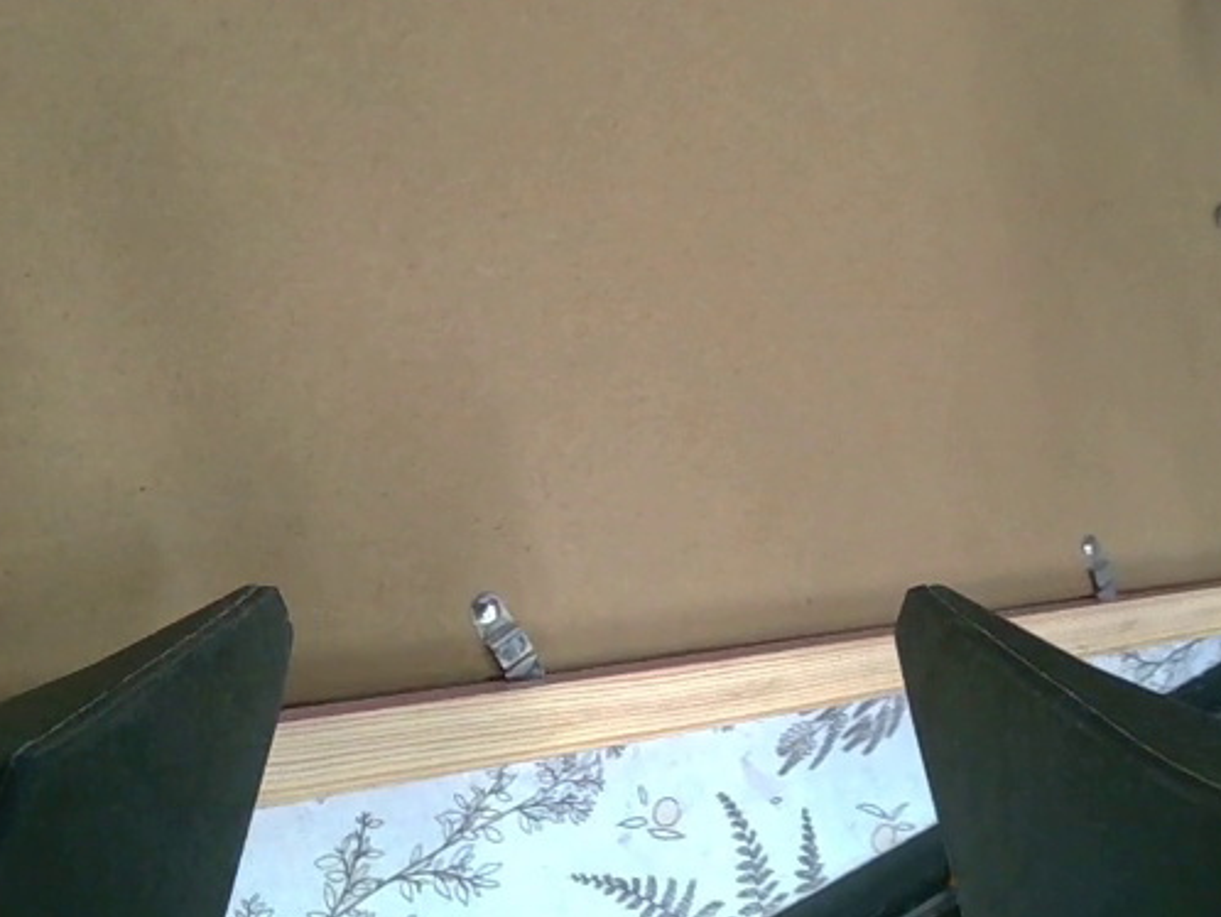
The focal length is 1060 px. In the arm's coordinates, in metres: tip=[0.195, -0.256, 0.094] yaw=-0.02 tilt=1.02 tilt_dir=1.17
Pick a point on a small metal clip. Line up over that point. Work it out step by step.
Small metal clip: at (503, 638)
Going straight down, the gripper lands at: (394, 568)
Gap right in the image ≈ 0.024 m
Gap up in the image ≈ -0.016 m
Image right, in the arm's axes = (cos(yaw), sin(yaw)) = (cos(-0.02), sin(-0.02)) = (1.000, -0.020)
Image up, in the arm's axes = (-sin(yaw), cos(yaw)) = (0.020, 1.000)
Move = gap right × image right + gap up × image up = 0.024 × (1.000, -0.020) + (-0.016) × (0.020, 1.000) = (0.024, -0.016) m
Target = tip + move = (0.195, -0.256) + (0.024, -0.016) = (0.219, -0.272) m
Distance to move = √(0.024² + (-0.016)²) = 0.029 m
Already lined up (within 0.02 m)? 0.029 ≥ 0.02, so no
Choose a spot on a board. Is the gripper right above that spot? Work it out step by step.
Board: at (582, 239)
Going straight down, the gripper lands at: (394, 568)
Gap right in the image ≈ 0.044 m
Gap up in the image ≈ 0.076 m
Image right, in the arm's axes = (cos(yaw), sin(yaw)) = (cos(-0.02), sin(-0.02)) = (1.000, -0.020)
Image up, in the arm's axes = (-sin(yaw), cos(yaw)) = (0.020, 1.000)
Move = gap right × image right + gap up × image up = 0.044 × (1.000, -0.020) + 0.076 × (0.020, 1.000) = (0.046, 0.075) m
Target = tip + move = (0.195, -0.256) + (0.046, 0.075) = (0.241, -0.181) m
Distance to move = √(0.046² + 0.075²) = 0.088 m
Lined up (within 0.02 m)? 0.088 ≥ 0.02, so no
